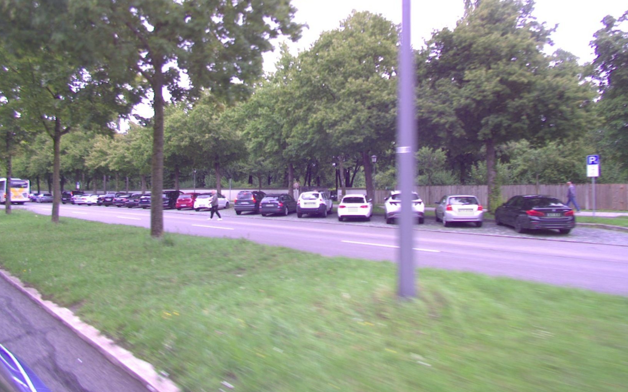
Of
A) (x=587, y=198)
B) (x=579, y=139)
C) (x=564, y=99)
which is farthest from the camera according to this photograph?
(x=587, y=198)

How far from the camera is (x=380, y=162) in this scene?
41599 millimetres

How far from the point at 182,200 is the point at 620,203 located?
33.4m

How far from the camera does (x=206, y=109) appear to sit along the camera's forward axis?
3476 cm

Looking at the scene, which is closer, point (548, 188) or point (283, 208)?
point (283, 208)

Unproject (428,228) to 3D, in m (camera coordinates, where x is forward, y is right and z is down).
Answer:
(17.11, 5.19, 1.41)

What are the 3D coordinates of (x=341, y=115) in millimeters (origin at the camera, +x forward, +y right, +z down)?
(20563, 1512, -4225)

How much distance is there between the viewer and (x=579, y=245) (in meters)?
11.3

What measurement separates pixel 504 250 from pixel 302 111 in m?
16.8

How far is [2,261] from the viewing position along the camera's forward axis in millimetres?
7422

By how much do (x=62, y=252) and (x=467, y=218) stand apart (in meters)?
14.7

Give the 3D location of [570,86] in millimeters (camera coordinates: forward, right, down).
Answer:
(15908, 11027, -4576)

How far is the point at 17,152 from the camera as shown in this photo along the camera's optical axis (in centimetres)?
1970

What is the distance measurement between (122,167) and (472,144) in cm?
4193

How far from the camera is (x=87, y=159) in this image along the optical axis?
171 feet

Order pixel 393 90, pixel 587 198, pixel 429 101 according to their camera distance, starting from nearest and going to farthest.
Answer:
pixel 393 90
pixel 429 101
pixel 587 198

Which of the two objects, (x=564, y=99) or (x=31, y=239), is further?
(x=564, y=99)

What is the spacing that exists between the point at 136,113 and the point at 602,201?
29215mm

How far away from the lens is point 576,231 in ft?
49.3

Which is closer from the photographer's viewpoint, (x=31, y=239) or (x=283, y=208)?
(x=31, y=239)

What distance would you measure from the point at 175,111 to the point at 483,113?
94.5 feet

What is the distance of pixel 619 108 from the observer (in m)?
27.8

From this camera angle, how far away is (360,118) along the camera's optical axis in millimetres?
21068
